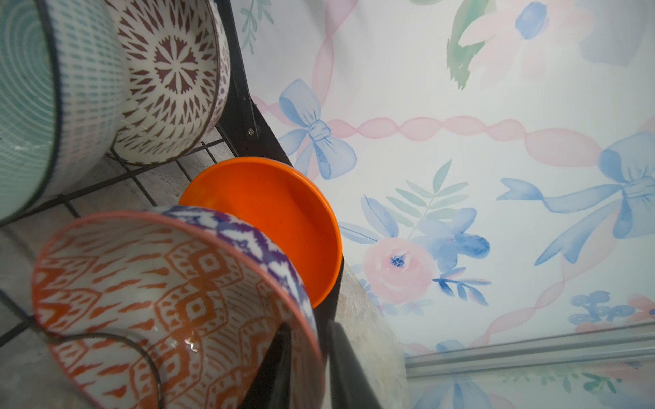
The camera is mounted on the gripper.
Question: Looking from the gripper camera, is the patterned orange bowl at column 174, row 277 or the dish rack at column 249, row 138 the one farther from the fingertips?
A) the patterned orange bowl B) the dish rack
Answer: B

Question: Seen in this image, does the gripper lie right or left of the plain orange bowl at column 258, row 189?
A) right B) left
Answer: A

Question: If the gripper moves 5.3 centimetres straight forward, do its fingertips undershoot the position level with the plain orange bowl at column 258, row 189?
A) Yes B) No
Answer: A

Question: Pick down or up: on screen, which way is the patterned orange bowl at column 174, row 277 from the plain orange bowl at column 258, row 189?
A) up B) down
Answer: B

